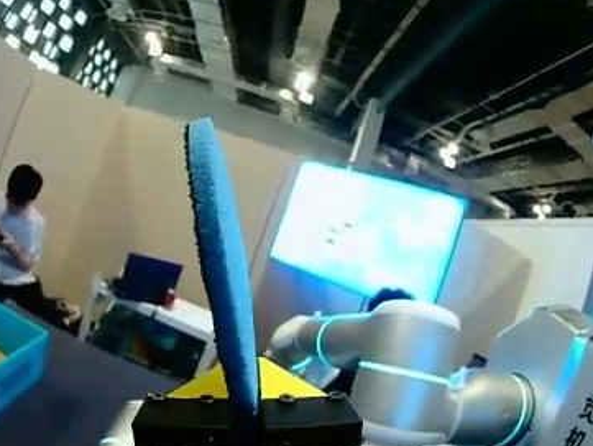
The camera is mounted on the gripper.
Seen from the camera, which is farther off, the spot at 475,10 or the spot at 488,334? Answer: the spot at 475,10
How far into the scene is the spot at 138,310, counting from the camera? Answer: 5.6 ft
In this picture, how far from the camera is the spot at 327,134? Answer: 24.2 ft
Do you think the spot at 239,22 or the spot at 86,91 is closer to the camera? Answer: the spot at 86,91
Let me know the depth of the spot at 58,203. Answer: 7.3 ft
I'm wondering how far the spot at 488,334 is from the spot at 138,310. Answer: 8.2 ft
